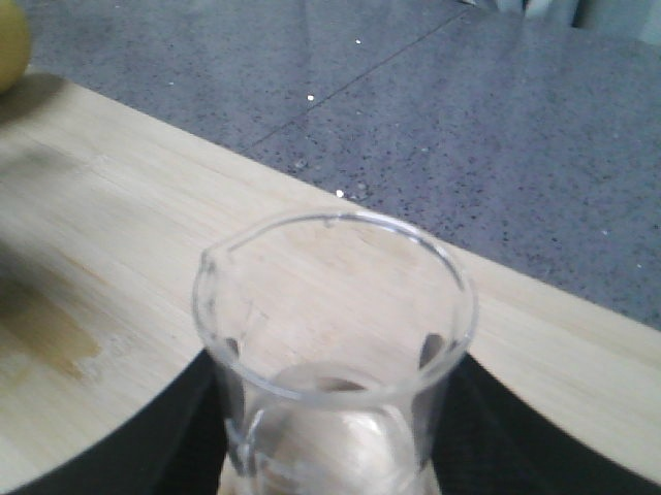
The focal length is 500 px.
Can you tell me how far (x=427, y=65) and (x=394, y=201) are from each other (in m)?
0.17

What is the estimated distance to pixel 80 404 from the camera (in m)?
0.14

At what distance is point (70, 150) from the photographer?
0.24 metres

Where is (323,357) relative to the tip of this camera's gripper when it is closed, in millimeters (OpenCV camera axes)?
(-4, 2, 23)

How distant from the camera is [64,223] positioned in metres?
0.20

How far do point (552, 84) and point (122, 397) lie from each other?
318 millimetres

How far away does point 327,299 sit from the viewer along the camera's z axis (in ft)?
0.42

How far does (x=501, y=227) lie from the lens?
225mm

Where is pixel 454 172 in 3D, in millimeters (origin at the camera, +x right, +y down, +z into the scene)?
(61, -33, 258)

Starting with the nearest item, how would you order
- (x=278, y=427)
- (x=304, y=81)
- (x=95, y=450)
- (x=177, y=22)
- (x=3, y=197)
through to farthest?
(x=95, y=450)
(x=278, y=427)
(x=3, y=197)
(x=304, y=81)
(x=177, y=22)

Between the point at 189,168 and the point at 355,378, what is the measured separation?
0.13 meters

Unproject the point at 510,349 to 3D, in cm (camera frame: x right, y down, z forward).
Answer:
(5.3, 3.4, 15.3)

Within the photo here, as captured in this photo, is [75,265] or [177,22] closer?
[75,265]

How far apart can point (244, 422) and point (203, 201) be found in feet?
0.41

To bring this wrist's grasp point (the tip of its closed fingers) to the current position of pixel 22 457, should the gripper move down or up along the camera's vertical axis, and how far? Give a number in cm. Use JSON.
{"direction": "down", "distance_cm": 2.3}

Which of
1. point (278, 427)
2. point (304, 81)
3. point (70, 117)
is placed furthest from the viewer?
point (304, 81)

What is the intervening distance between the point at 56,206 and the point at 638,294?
0.760ft

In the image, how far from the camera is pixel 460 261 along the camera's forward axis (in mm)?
182

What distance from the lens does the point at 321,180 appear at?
0.25 meters

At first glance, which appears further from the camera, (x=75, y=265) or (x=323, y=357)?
(x=75, y=265)

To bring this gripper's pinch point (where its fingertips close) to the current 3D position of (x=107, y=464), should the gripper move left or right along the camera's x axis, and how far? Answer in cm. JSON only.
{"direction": "left", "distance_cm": 3.1}

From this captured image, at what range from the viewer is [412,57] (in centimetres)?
37.1

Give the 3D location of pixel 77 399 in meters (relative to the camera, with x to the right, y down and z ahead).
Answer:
(-0.070, 0.045, 0.140)

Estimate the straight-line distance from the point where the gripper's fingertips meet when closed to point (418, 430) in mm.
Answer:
22

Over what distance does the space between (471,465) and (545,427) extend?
0.02 m

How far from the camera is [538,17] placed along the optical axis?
428 millimetres

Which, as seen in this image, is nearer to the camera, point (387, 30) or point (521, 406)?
point (521, 406)
